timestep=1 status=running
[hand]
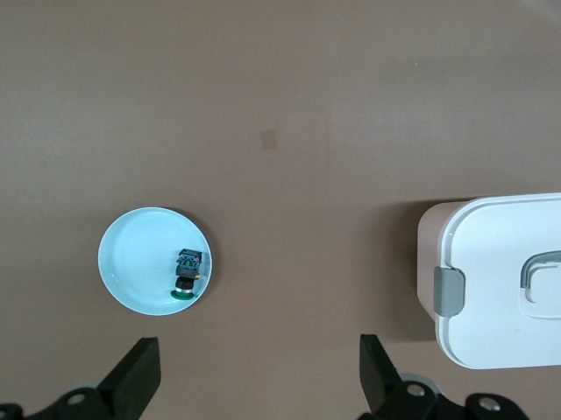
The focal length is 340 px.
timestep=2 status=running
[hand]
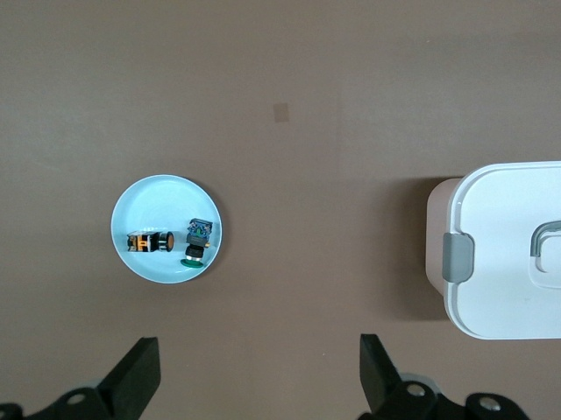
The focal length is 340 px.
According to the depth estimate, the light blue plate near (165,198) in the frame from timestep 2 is 57.0 centimetres from the camera.
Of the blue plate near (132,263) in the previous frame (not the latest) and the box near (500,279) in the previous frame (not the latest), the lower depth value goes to the box.
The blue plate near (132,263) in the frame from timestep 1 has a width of 18.5 centimetres.
